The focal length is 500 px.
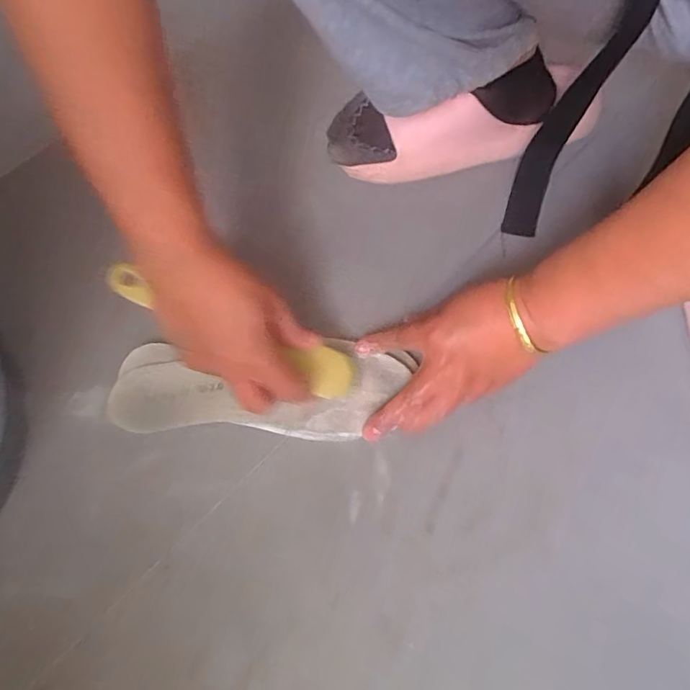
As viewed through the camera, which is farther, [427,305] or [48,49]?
[427,305]

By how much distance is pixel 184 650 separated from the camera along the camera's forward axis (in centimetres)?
35.6

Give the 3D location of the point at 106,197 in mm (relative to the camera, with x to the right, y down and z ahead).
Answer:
(-139, -86, 294)

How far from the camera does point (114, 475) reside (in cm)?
39.3

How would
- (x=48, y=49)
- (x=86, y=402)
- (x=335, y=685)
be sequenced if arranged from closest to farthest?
1. (x=48, y=49)
2. (x=335, y=685)
3. (x=86, y=402)

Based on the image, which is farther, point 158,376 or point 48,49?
point 158,376

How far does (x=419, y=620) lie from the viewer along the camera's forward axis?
36.2 cm

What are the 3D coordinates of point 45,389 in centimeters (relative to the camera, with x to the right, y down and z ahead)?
(-25.3, 3.8, 42.7)

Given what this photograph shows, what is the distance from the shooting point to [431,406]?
37.2 cm

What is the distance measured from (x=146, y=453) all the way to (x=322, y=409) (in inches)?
5.61

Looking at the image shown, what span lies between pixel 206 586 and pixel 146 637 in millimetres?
51

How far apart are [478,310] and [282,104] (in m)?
0.35

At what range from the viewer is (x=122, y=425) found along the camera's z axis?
0.40 metres

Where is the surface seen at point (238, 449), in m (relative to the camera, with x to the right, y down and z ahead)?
(-0.085, 0.083, 0.400)

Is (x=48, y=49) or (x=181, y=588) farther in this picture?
(x=181, y=588)

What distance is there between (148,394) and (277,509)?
0.459 feet

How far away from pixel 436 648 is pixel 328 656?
77 mm

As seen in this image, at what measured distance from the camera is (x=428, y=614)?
1.190 feet

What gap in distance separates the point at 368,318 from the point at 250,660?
0.27 metres

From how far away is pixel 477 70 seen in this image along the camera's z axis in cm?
37.4

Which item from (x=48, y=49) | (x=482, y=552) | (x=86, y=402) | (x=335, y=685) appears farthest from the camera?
(x=86, y=402)

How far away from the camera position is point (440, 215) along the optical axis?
1.606ft

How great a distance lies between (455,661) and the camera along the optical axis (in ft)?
1.16
